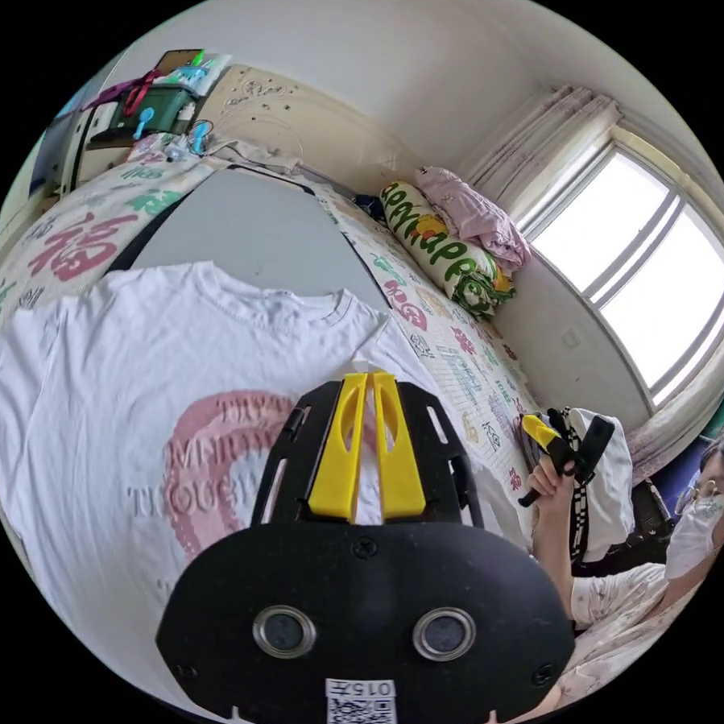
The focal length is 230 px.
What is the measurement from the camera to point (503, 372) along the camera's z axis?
1187 mm

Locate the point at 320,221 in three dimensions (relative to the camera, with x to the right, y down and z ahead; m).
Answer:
(-0.187, -0.615, 0.876)

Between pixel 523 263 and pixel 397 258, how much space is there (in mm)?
1158

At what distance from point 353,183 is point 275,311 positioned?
7.790ft

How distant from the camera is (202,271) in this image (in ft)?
1.090

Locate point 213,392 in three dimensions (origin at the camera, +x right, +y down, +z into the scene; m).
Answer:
(-0.183, 0.036, 0.244)

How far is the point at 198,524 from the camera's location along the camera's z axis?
0.151m

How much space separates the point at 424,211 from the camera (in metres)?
1.530

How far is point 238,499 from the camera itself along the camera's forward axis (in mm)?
190

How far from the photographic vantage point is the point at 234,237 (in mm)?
466

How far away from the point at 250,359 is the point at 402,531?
1.009ft

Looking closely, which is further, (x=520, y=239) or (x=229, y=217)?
(x=520, y=239)

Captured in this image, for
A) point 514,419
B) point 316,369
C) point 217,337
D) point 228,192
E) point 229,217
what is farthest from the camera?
point 514,419

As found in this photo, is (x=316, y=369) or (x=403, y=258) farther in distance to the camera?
(x=403, y=258)

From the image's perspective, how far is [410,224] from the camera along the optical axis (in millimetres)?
1553

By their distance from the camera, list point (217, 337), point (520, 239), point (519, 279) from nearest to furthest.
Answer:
point (217, 337)
point (520, 239)
point (519, 279)

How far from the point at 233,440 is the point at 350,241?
98.9cm

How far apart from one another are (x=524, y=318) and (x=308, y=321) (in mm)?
1911

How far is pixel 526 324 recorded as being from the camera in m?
1.586

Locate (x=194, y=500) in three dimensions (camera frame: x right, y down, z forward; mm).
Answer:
(-169, 135, 163)

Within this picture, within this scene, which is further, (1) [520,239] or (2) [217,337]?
(1) [520,239]

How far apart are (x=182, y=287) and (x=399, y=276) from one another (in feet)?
3.045

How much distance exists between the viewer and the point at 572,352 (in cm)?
125.4
